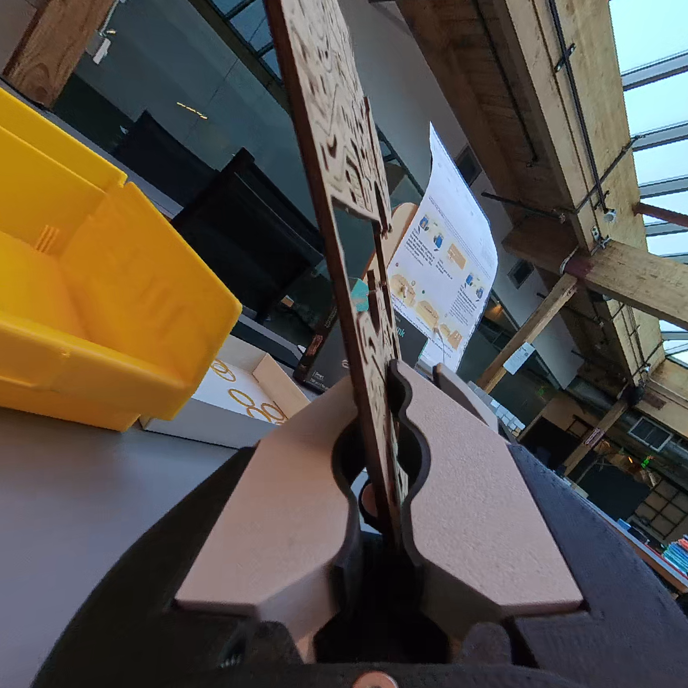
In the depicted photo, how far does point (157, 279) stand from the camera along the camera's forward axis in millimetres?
315

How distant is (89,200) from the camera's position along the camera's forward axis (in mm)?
436

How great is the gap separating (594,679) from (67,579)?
0.180 meters

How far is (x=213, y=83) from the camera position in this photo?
3888mm

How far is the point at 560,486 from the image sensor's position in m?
0.077

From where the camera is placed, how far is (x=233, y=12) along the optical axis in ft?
12.504

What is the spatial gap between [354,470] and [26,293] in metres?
0.333

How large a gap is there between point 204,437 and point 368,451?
242mm

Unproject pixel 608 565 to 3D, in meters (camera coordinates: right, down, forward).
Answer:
(0.044, 0.036, 0.060)

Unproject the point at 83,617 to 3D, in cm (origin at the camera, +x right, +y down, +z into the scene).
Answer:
(-3.8, 4.1, 6.2)

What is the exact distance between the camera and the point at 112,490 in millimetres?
214

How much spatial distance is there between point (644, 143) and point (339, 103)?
19.115ft

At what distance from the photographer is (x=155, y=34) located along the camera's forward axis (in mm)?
3613

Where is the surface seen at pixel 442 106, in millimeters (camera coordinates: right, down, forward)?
(1104, -2426, 4806)

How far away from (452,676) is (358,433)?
0.059m

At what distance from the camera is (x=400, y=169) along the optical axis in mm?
4951

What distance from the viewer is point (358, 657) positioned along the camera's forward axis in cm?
18.3

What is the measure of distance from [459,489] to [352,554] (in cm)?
2.4
